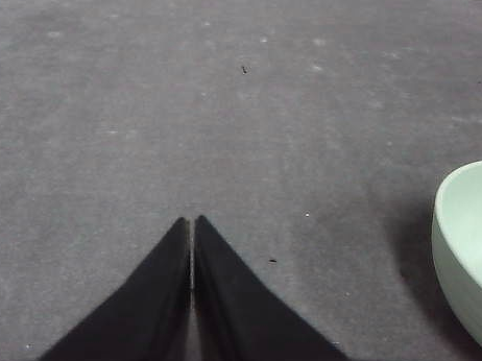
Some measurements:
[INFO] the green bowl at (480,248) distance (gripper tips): 23.1 cm.
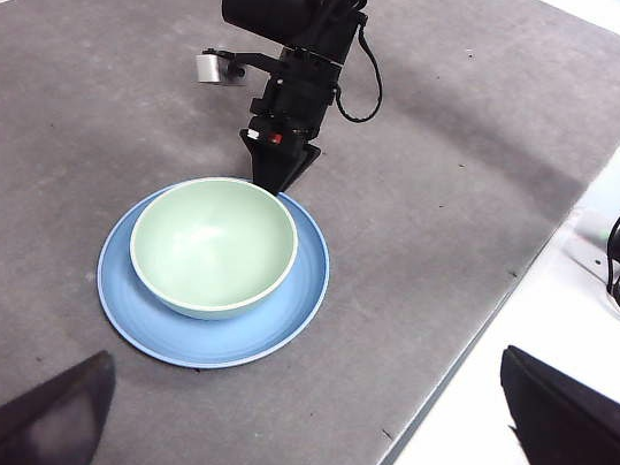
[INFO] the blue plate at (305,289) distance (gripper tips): 35.4 cm.
